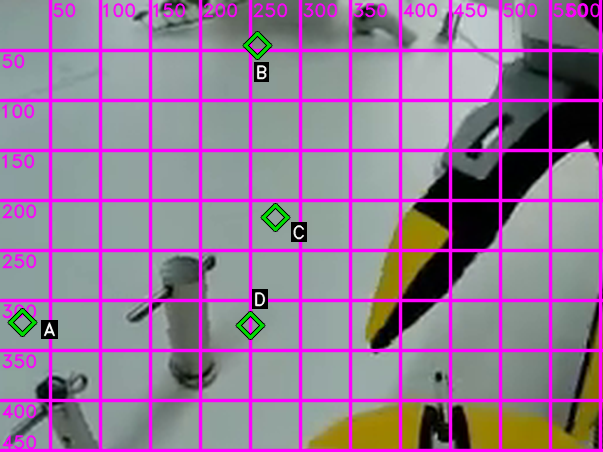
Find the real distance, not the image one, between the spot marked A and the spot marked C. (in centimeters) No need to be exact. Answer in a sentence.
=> The straight-line distance between the spot marked A and the spot marked C is 19 centimetres.
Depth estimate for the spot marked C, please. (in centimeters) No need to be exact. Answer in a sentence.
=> From the look of it, the spot marked C is 36 centimetres from the camera.
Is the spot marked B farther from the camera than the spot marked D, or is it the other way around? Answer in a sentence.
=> When the spot marked B and the spot marked D are compared by camera distance, the farther is the spot marked B.
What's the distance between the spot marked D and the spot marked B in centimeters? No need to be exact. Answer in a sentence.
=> Going straight from the spot marked D to the spot marked B covers 55 centimetres.
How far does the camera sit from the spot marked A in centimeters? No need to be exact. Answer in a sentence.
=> In this image, the depth of the spot marked A is roughly 24 centimetres.
